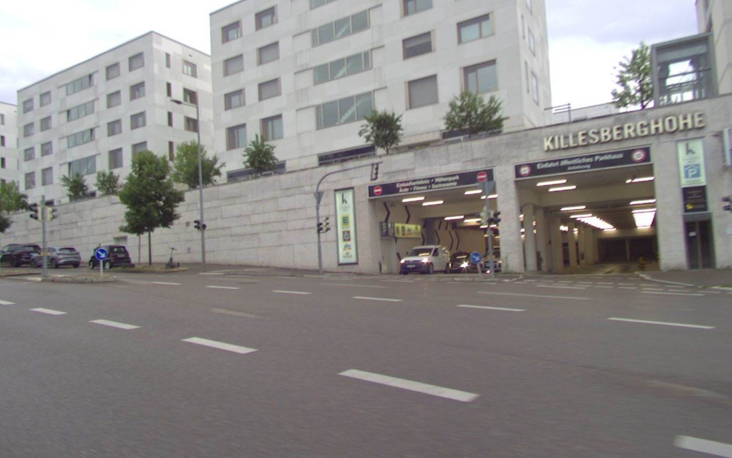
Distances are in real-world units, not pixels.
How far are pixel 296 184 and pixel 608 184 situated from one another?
1920 centimetres

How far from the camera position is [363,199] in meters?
29.8

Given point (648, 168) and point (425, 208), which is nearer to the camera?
point (648, 168)

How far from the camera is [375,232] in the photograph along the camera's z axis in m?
30.2

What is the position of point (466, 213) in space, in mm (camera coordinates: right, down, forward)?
(7213, -1046, 36059)

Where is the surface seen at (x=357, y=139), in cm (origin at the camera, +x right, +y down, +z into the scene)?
(-65, -624, 3565)

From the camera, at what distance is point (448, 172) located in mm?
27268

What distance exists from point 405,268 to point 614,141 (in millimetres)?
12188

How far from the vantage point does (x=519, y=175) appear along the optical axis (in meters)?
25.4

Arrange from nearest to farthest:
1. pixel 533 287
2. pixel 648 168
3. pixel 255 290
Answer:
pixel 255 290 → pixel 533 287 → pixel 648 168

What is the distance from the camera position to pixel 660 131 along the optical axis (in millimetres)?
22655

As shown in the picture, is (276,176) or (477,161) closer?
(477,161)

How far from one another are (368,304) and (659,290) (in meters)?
8.83

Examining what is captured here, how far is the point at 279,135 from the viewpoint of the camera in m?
39.9

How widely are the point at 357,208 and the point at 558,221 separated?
18.8m

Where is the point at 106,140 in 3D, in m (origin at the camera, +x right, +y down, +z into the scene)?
(-27.13, -9.04, 50.10)

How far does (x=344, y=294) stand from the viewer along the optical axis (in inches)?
522

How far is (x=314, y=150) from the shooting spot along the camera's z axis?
37.4 metres

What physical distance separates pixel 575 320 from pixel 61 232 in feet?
161

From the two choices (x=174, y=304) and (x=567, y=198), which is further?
(x=567, y=198)

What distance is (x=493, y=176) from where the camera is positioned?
26.0 meters

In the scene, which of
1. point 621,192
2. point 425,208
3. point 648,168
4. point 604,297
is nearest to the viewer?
point 604,297

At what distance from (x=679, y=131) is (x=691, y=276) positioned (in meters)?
6.84
